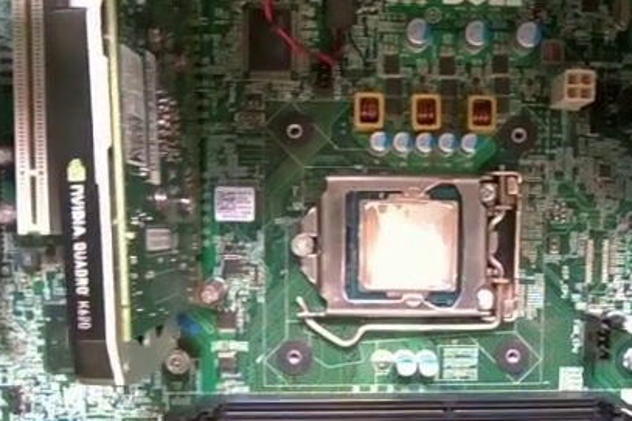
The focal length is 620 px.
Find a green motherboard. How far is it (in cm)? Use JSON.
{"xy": [373, 176], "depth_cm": 20.2}
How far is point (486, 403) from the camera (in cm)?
20.8
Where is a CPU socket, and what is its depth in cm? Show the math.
Pixel: (401, 249)
Endpoints: (300, 262), (518, 256)
Span in the image = sqrt((518 - 300)^2 + (262 - 256)^2) = 218 px
True span: about 7.3 cm
Distance from the camera = focal length * true span / span in the image = 620 * 7.3 / 218 = 20.8 cm
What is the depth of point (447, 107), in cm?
20.4
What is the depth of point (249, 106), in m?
0.201
